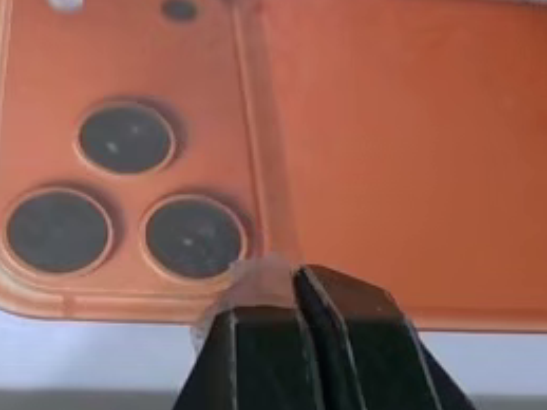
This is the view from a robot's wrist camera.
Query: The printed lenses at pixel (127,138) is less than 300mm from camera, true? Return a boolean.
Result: true
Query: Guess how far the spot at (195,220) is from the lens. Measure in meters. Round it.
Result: That's 0.12m.
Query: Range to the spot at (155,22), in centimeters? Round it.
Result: About 14cm from the camera.
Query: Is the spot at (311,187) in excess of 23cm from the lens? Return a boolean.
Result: false
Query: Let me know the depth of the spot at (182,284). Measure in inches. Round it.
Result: It's about 5in away.
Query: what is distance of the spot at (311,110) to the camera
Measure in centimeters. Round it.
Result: It's 14cm away.
